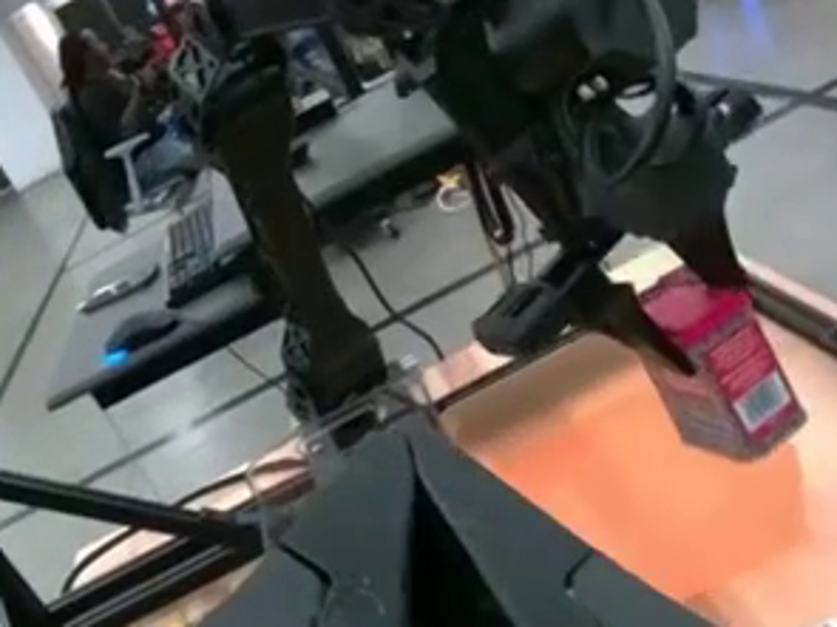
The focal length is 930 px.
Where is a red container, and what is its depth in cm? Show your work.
Position in the image: (719, 361)
Edges: (672, 274), (755, 458)
Size in pixels = √((755 − 672)² + (458 − 274)²) = 202 px
Real size ≈ 10.5 cm
Depth = focal length × real size ÷ size in pixels = 930 × 10.5 ÷ 202 = 48.3 cm
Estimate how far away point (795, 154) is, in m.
3.04
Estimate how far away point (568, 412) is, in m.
0.83
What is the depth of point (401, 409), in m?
0.82
